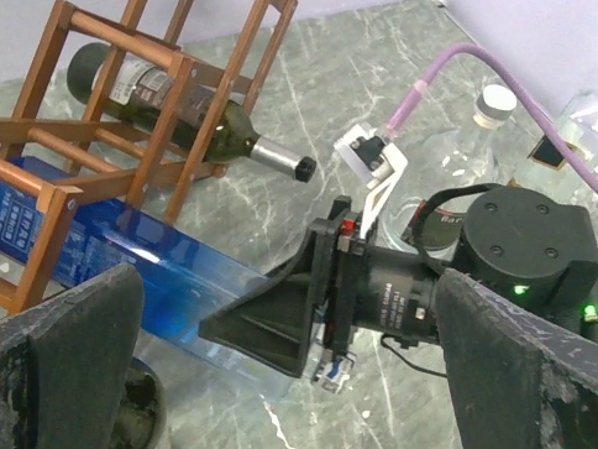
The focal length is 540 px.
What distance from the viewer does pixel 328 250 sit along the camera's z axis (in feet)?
1.04

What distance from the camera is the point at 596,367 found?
80 millimetres

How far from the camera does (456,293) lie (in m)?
0.13

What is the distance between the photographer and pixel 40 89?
1.513ft

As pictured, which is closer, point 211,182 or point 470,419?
point 470,419

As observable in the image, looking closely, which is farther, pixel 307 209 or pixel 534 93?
pixel 534 93

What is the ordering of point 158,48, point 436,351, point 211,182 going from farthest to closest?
point 211,182 > point 436,351 > point 158,48

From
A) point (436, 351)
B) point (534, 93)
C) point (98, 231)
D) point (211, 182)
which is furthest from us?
point (534, 93)

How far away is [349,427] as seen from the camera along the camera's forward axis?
0.53 meters

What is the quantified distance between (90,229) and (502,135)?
0.62 metres

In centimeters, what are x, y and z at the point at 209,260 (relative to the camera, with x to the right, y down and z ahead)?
(-6.6, 2.6, 39.9)

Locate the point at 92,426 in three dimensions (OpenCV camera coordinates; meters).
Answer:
(-0.043, 0.042, 0.113)

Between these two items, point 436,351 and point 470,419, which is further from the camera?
point 436,351

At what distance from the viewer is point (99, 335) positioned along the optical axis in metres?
0.12

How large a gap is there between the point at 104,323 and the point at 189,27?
2.405 feet

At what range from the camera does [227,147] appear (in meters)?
0.58

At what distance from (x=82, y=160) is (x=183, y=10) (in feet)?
0.88

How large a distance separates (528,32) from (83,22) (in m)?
0.73

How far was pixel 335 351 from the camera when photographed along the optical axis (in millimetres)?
351

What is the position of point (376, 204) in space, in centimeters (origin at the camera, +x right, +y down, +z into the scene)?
(4.9, -1.3, 33.5)

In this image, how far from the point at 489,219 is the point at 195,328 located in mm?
216

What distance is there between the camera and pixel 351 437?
0.52m

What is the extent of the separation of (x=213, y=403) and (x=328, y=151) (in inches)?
14.04
